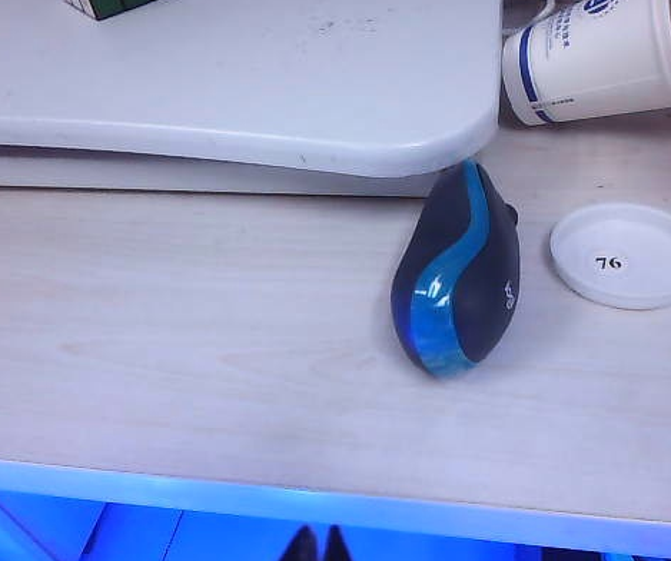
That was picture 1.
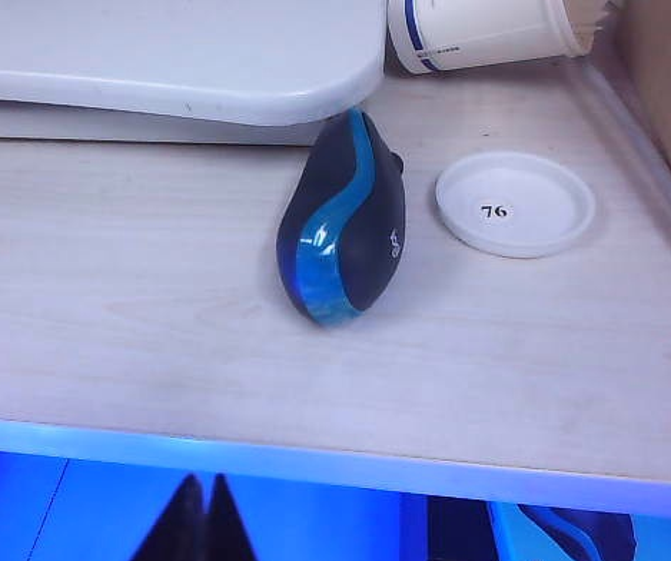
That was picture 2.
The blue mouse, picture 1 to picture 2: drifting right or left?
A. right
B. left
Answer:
B
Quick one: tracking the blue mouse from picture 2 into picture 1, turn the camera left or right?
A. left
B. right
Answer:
B
